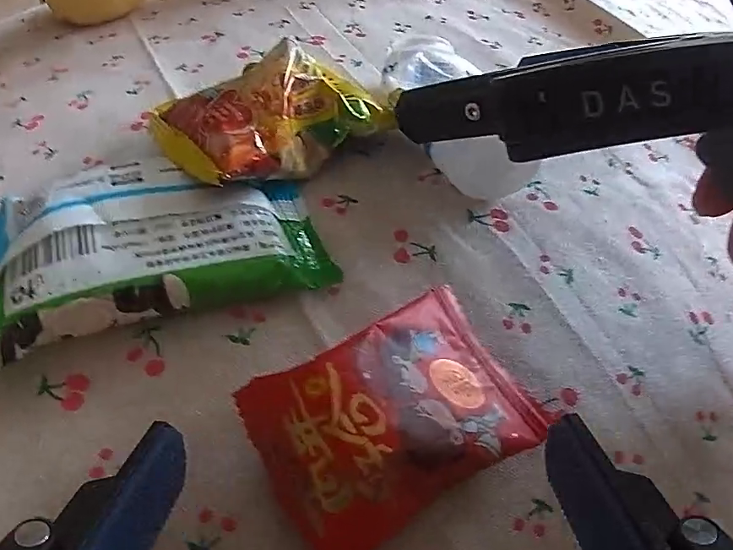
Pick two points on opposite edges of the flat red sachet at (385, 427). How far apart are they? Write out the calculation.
Physical size ≈ 4.4 cm
Opposite edges: (330, 348), (436, 498)
Apparent size = √((436 - 330)² + (498 - 348)²) = 184 px
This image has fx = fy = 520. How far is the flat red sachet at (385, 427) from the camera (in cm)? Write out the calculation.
Depth = focal length · physical size / apparent size = 520 · 4.4 / 184 = 12.4 cm
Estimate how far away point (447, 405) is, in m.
0.124
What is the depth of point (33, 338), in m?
0.124
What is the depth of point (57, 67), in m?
0.240
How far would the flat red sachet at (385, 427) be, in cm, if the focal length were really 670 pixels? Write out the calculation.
Depth = focal length · physical size / apparent size = 670 · 4.4 / 184 = 16.0 cm
